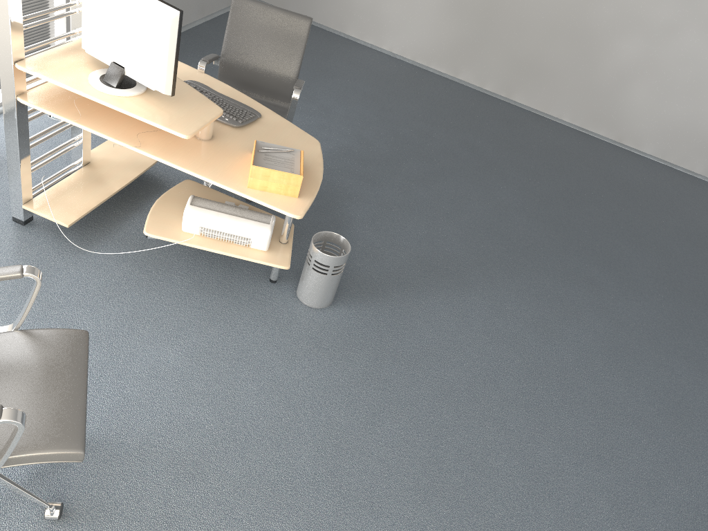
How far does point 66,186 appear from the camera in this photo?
329cm

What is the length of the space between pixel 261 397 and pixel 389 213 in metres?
1.88

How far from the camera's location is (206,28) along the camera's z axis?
586 centimetres

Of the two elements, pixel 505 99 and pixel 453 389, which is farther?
pixel 505 99

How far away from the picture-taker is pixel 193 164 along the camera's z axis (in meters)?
2.70

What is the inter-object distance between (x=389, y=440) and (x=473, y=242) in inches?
74.0

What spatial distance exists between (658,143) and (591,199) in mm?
1721

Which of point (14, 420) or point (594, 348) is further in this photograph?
point (594, 348)

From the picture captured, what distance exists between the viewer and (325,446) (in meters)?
2.65

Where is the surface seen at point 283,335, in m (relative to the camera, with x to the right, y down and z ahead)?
(-0.36, 0.35, 3.08)

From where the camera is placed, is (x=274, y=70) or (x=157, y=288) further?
(x=274, y=70)

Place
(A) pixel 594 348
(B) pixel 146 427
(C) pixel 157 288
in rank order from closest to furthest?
(B) pixel 146 427 < (C) pixel 157 288 < (A) pixel 594 348

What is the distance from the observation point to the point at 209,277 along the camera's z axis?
128 inches

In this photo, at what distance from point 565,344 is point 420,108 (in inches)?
117

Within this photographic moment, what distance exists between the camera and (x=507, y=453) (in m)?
2.90

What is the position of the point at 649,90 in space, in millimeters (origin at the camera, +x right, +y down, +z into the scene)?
(2970, -1754, 6162)

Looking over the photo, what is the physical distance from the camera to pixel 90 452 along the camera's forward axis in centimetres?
234

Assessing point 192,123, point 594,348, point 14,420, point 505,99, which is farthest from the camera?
point 505,99

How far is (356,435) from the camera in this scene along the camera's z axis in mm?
2741

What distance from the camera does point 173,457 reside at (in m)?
2.42

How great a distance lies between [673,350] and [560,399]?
1148mm

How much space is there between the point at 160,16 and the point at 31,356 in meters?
1.42

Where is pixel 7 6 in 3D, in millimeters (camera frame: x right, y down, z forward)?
(-1406, -1050, 2486)
